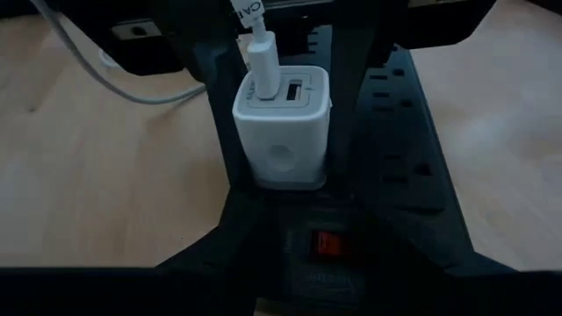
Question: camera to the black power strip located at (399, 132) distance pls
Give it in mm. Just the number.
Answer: 129

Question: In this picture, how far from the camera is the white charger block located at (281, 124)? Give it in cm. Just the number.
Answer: 8.6

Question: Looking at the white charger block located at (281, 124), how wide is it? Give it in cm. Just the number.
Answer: 2.9

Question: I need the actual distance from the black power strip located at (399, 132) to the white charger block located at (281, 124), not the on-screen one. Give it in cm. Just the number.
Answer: 6.9

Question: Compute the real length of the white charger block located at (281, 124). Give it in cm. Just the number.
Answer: 4.4

